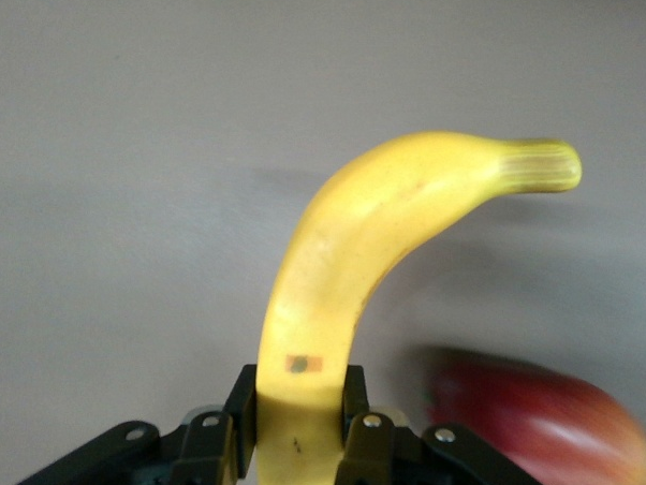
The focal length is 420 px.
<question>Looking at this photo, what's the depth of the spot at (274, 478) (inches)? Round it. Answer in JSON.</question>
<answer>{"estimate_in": 5}</answer>
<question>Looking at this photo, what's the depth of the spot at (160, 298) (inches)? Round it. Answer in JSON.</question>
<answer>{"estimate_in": 12}</answer>
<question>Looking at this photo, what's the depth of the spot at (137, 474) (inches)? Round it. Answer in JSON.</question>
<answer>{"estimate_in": 4}</answer>
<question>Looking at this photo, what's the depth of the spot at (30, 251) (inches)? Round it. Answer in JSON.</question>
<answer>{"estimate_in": 13}</answer>
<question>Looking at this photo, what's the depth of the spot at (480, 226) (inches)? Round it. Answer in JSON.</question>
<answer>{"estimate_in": 10}</answer>
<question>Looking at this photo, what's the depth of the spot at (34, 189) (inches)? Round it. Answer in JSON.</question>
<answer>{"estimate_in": 13}</answer>
